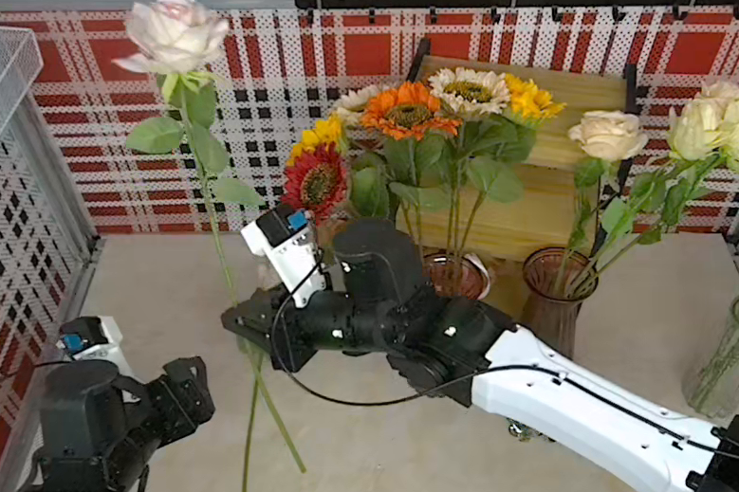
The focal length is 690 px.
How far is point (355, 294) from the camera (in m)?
0.590
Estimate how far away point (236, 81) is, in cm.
104.8
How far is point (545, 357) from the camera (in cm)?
55.1
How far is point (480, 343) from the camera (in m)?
0.563
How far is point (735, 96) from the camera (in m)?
0.743
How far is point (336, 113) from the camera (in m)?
0.807
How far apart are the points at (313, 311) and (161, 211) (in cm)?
73.4
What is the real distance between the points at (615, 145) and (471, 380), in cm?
38.2
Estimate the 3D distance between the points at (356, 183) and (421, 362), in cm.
23.3
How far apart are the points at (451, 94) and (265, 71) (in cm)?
40.5
